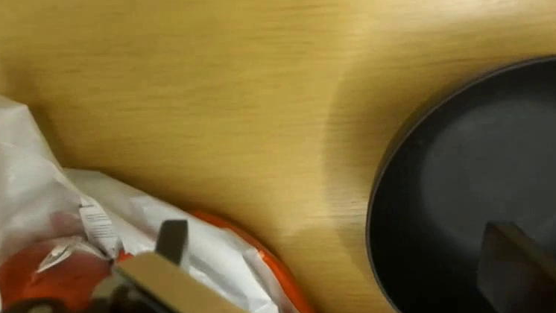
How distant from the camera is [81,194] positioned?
32.1 cm

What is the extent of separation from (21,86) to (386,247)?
242 millimetres

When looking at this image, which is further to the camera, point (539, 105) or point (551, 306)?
point (539, 105)

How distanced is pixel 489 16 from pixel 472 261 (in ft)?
0.48

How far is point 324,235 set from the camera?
0.37 meters

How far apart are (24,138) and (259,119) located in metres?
0.14

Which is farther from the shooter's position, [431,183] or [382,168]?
[431,183]

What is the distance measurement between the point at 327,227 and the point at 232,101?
0.346ft

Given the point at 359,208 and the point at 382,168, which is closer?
the point at 382,168

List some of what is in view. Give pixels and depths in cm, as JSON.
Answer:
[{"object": "bowl", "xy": [522, 160], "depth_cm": 33.1}]

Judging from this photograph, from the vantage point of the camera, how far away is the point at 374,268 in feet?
0.99

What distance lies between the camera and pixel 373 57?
316 mm

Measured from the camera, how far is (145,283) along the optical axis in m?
0.11

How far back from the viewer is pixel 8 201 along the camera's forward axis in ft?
1.08

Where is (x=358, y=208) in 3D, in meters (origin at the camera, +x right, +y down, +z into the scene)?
(0.051, 0.033, 0.357)

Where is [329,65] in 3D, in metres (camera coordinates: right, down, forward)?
(0.029, -0.053, 0.319)

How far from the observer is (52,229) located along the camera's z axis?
346mm

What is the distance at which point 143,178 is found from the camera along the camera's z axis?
0.35 metres
